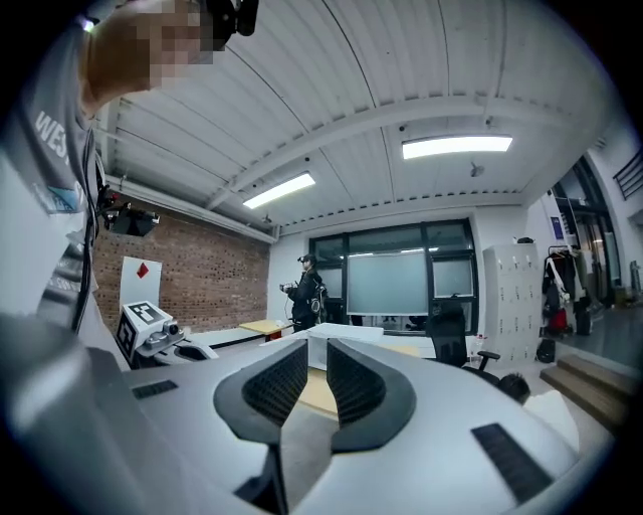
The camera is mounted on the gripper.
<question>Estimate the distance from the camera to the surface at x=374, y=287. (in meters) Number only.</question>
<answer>3.10</answer>
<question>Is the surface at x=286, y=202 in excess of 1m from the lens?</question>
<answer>Yes.</answer>
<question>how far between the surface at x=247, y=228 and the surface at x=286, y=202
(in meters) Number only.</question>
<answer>1.05</answer>
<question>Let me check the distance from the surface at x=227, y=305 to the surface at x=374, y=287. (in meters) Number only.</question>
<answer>3.15</answer>
